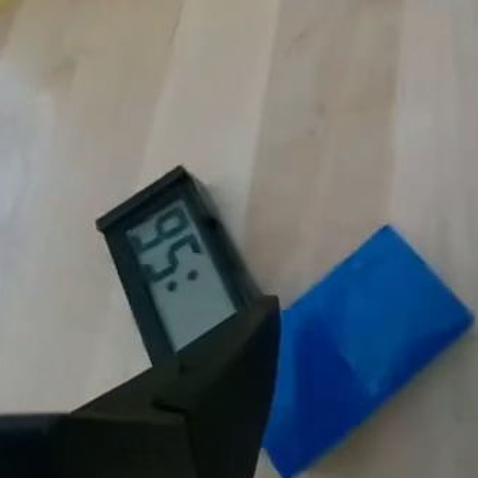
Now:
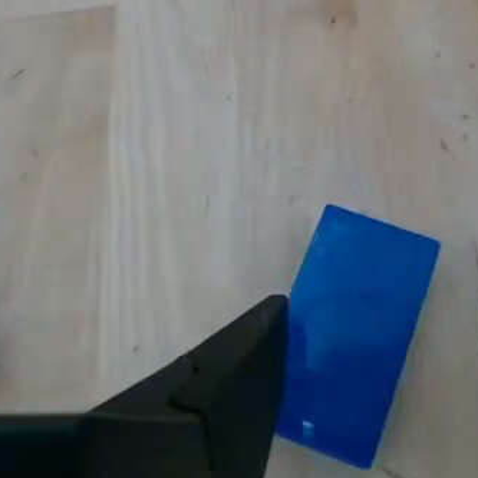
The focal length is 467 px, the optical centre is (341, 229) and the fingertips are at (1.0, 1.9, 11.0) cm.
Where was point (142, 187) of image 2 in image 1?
[430, 158]
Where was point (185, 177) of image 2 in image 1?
[477, 151]
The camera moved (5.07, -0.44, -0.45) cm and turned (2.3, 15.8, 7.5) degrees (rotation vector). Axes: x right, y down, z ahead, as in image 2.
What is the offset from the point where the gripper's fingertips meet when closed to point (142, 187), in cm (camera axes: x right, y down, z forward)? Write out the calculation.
In image 1: (430, 158)
Lens distortion: small
Without the rotation = (430, 158) rotated by (-2.3, -15.8, -7.5) degrees = (292, 175)
Disparity in x = 292 - 142 = 150 px
Pixels from centre = 292 - 341 = -49 px
Depth = (focal length * move right - pixels from centre * move ahead) / disparity = (467 * 5.07 - (-49) * (-0.45)) / 150 = (2367.69 - 22.05) / 150 = 2345.64 / 150 = 15.6 cm
Right of the camera = (x - centre x) * depth / focal length = (142 - 341) * 15.6 / 467 = -6.6 cm
Down from the camera = (y - centre y) * depth / focal length = (187 - 229) * 15.6 / 467 = -1.4 cm
Offset = (right, down, depth) - fingertips = (-6.6, -1.4, 15.6) - (1.0, 1.9, 11.0) = (-7.6, -3.3, 4.6) cm
Would closing now pinch that exact spot? no
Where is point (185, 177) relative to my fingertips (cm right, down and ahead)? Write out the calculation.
In image 1: (477, 151)
Lens distortion: small
Without the rotation = (477, 151) rotated by (-2.3, -15.8, -7.5) degrees = (335, 165)
Disparity in x = 335 - 185 = 150 px
Pixels from centre = 335 - 341 = -6 px
Depth = (focal length * move right - pixels from centre * move ahead) / disparity = (467 * 5.07 - (-6) * (-0.45)) / 150 = (2367.69 - 2.7) / 150 = 2364.99 / 150 = 15.8 cm
Right of the camera = (x - centre x) * depth / focal length = (185 - 341) * 15.8 / 467 = -5.3 cm
Down from the camera = (y - centre y) * depth / focal length = (177 - 229) * 15.8 / 467 = -1.8 cm
Offset = (right, down, depth) - fingertips = (-5.3, -1.8, 15.8) - (1.0, 1.9, 11.0) = (-6.3, -3.7, 4.8) cm
Would closing now pinch that exact spot? no
